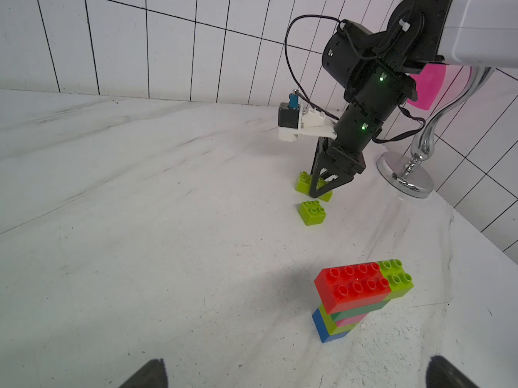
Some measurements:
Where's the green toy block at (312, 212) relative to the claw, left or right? Right.
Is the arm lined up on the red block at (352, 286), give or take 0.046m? No.
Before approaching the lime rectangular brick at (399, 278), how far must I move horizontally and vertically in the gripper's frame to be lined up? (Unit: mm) Right by 107mm / down by 75mm.
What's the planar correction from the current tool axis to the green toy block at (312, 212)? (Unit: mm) Right by 33mm / down by 77mm.
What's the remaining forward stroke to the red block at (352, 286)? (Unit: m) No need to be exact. ~0.12m.
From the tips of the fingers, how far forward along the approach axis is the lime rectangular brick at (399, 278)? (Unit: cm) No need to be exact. ~14cm.
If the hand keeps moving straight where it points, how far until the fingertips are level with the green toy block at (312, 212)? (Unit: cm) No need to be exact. ~29cm.
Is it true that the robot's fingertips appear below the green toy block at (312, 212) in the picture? Yes.
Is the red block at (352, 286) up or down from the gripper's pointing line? Down.
